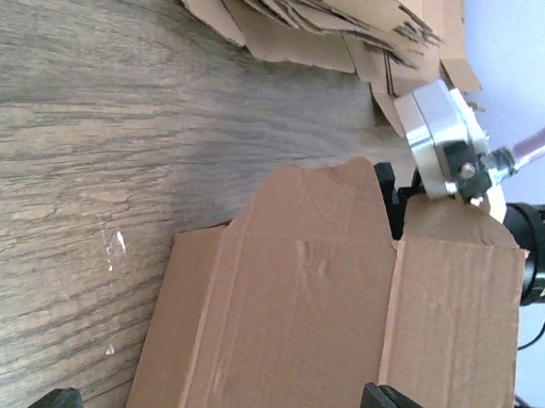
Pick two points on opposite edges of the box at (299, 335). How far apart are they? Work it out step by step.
Real span ~ 18.3 cm
Endpoints: (148, 335), (516, 335)
Apparent span = 516 - 148 = 368 px
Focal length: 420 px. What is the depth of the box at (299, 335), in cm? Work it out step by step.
Depth = focal length * real span / apparent span = 420 * 18.3 / 368 = 20.9 cm
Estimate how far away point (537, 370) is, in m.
0.691
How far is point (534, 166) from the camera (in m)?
0.632
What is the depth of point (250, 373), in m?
0.200
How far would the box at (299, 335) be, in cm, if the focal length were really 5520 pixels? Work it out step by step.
Depth = focal length * real span / apparent span = 5520 * 18.3 / 368 = 274.5 cm
